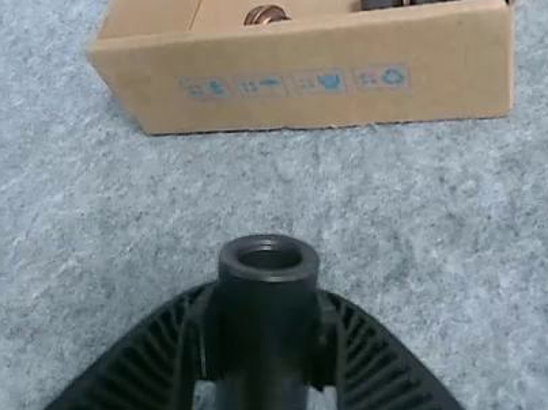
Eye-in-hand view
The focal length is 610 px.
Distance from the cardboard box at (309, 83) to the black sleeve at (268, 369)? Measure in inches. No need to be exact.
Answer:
Roughly 5 in.
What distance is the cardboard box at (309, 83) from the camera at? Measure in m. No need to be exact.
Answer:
Depth: 0.22 m.
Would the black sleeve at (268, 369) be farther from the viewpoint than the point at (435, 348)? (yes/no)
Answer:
No
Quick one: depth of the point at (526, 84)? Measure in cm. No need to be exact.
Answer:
Approximately 22 cm.
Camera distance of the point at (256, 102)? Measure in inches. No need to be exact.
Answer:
Close to 9 in.
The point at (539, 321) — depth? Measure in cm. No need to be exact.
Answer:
It's roughly 17 cm from the lens.
